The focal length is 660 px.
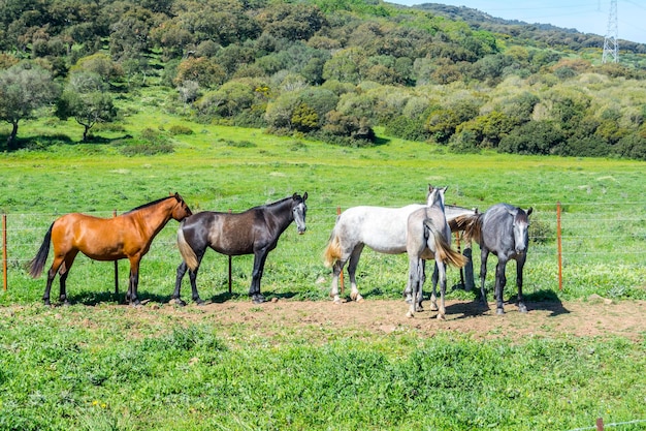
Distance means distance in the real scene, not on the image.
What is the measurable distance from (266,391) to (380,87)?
74.0 metres

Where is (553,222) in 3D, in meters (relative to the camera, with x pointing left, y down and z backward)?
(-7.88, 0.25, -22.66)

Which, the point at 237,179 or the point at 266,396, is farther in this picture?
the point at 237,179

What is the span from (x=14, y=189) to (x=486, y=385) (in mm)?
28752

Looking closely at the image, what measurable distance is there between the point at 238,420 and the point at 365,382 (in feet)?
5.43

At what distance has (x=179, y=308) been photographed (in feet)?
40.1

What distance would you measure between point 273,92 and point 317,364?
229ft

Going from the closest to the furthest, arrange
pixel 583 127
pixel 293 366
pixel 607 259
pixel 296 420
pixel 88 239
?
pixel 296 420 < pixel 293 366 < pixel 88 239 < pixel 607 259 < pixel 583 127

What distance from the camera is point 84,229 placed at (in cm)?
1246

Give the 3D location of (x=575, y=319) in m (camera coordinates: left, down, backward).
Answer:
(-4.15, 1.72, -10.92)

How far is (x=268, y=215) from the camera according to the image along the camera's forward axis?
1319cm

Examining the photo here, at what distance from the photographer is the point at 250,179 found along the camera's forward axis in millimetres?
35594

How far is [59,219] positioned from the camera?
41.2ft

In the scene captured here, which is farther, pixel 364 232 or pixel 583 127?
pixel 583 127

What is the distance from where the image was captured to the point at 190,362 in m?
8.80

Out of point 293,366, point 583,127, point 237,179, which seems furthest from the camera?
point 583,127

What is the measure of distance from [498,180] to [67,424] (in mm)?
32014

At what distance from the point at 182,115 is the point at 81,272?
5457 centimetres

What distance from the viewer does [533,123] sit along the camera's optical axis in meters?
57.5

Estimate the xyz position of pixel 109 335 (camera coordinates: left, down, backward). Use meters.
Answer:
(3.30, 1.86, -10.28)

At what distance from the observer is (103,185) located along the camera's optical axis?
33188mm

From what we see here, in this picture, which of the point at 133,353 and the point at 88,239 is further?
the point at 88,239

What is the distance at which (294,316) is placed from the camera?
11531 mm
